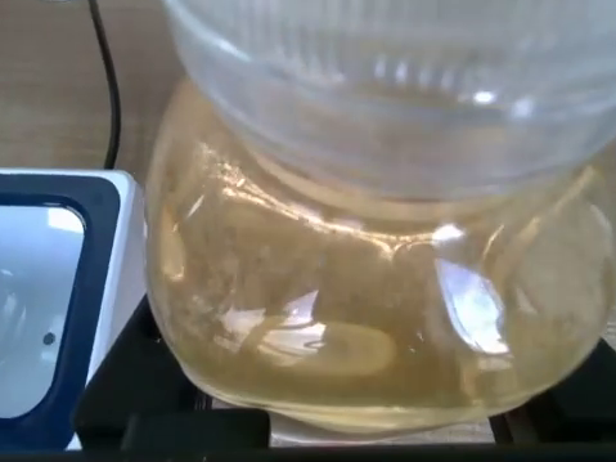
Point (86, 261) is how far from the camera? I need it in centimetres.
13 centimetres
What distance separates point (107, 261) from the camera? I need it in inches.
5 inches
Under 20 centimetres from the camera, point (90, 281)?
yes
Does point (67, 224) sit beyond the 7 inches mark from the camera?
no
